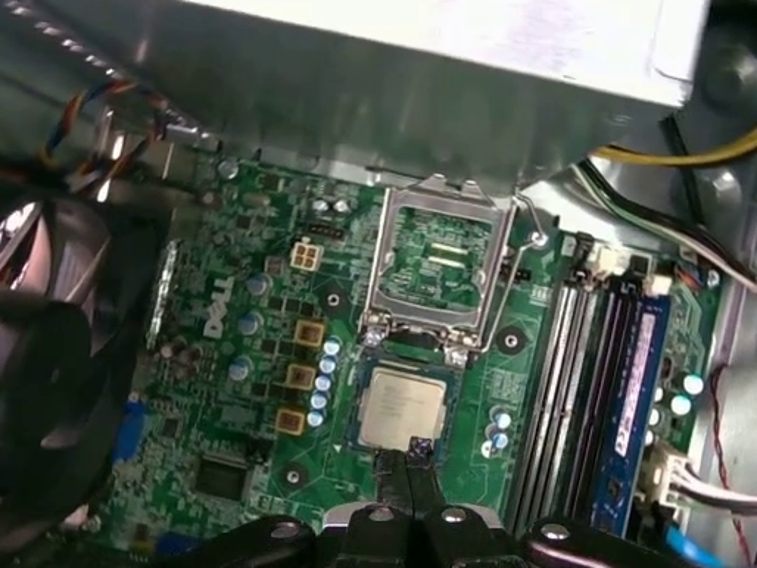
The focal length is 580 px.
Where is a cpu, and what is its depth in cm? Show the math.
Pixel: (401, 406)
Edges: (361, 402), (443, 419)
Apparent span = √((443 - 361)² + (419 - 402)²) = 84 px
Physical span ≈ 3.4 cm
Depth = focal length · physical span / apparent span = 580 · 3.4 / 84 = 23.5 cm
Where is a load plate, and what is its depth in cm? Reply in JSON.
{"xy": [448, 194], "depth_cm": 21.9}
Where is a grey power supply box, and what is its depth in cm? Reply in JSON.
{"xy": [343, 5], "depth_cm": 10.4}
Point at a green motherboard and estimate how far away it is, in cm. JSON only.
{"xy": [255, 373], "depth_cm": 24.5}
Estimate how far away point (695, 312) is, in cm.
24.0
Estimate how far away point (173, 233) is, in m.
0.227
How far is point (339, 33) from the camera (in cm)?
10.4
